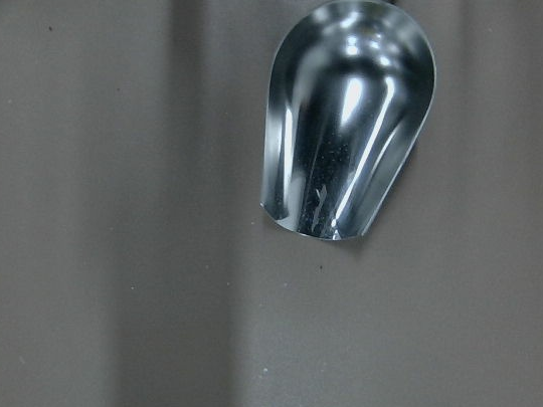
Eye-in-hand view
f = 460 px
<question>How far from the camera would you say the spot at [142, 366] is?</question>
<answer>~321mm</answer>
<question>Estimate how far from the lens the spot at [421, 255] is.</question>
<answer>~315mm</answer>
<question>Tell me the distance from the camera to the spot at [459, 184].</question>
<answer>~314mm</answer>
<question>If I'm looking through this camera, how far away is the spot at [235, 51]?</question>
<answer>~320mm</answer>
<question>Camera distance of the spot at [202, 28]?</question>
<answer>~321mm</answer>
